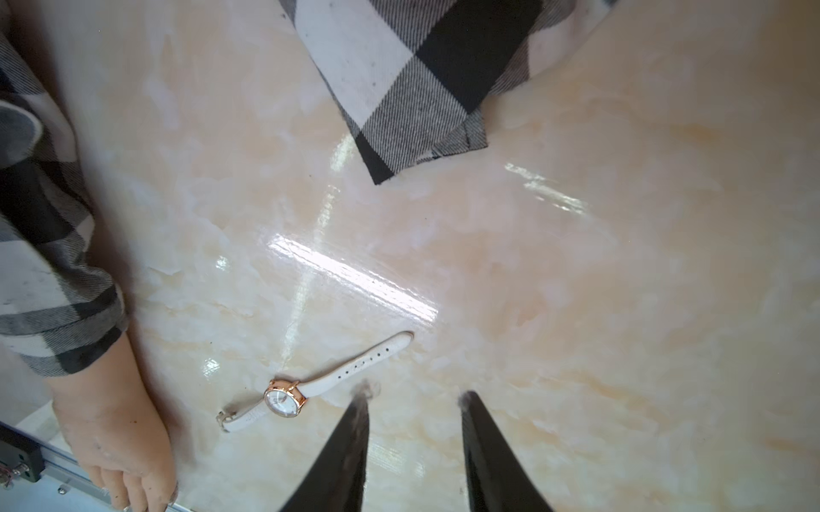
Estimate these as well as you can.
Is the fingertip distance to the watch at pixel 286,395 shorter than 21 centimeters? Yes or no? yes
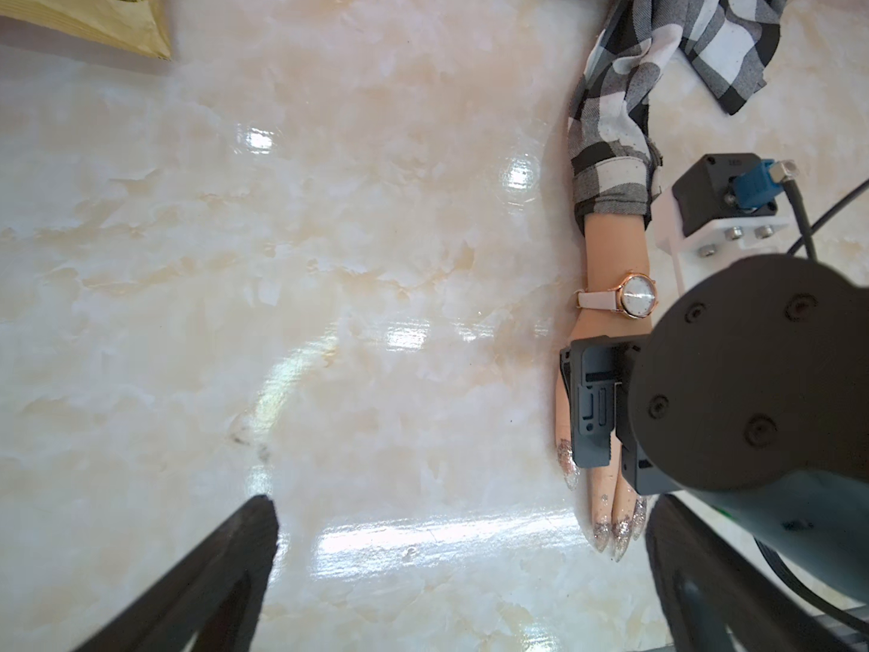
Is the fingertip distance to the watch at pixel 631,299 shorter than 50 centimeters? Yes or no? yes
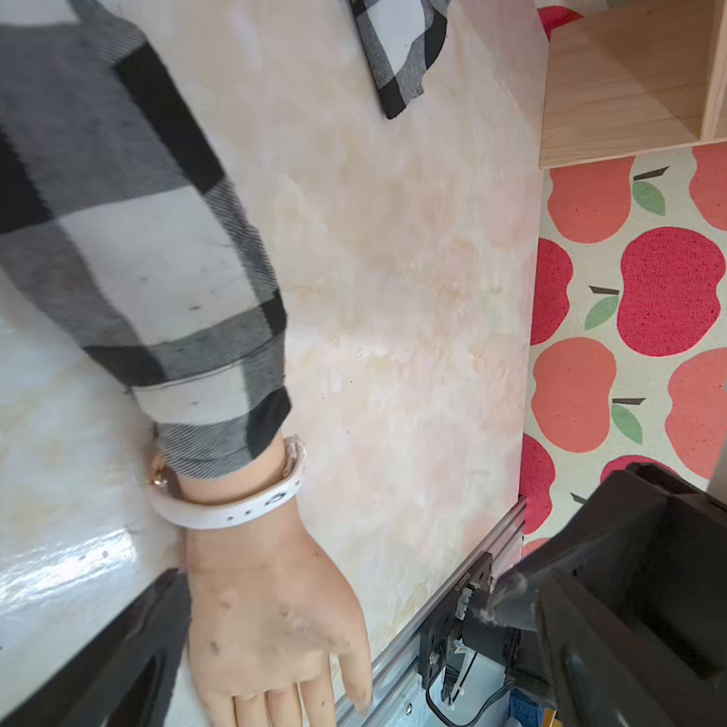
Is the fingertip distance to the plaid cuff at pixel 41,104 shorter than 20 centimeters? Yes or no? yes
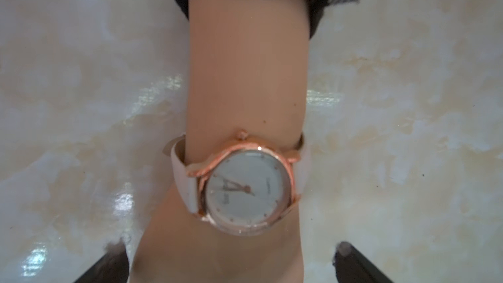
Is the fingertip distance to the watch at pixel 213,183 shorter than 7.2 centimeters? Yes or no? yes
